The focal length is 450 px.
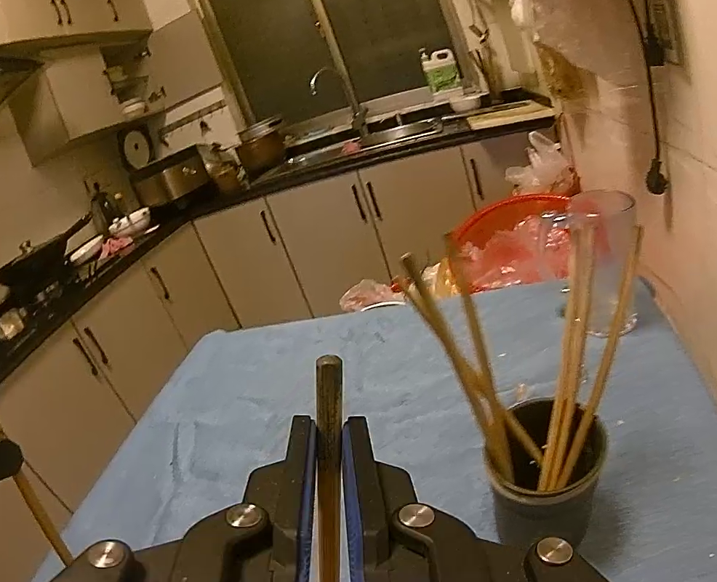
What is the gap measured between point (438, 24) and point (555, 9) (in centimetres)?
147.7

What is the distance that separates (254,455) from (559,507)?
1.096 ft

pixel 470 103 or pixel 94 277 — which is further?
pixel 470 103

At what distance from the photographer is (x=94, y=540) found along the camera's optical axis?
1.231 feet

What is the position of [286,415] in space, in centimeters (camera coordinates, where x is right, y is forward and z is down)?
(-8.3, 50.5, 14.6)

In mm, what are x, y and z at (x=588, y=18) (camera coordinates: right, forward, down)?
(347, 506, -403)

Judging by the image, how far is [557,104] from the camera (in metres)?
1.187

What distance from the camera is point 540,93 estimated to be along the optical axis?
55.08 inches

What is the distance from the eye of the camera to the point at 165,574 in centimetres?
6.1

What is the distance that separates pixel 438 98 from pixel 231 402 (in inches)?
67.16

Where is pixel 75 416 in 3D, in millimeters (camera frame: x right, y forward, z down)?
(-792, 1038, 350)

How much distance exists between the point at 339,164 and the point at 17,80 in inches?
47.53

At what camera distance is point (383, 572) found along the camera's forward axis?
0.223 ft

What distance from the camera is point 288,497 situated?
83 mm

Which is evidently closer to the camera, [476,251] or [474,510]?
[474,510]

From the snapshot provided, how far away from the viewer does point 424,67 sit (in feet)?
5.903

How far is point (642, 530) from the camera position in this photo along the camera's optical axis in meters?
0.252

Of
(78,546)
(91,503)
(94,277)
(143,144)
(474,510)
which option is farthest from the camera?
(143,144)

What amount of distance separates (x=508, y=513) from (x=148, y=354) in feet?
4.564

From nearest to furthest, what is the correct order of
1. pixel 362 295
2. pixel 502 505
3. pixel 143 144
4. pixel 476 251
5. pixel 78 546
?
pixel 502 505 → pixel 78 546 → pixel 476 251 → pixel 362 295 → pixel 143 144

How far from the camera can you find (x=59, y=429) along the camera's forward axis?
0.976 metres

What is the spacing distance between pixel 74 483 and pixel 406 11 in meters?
2.233
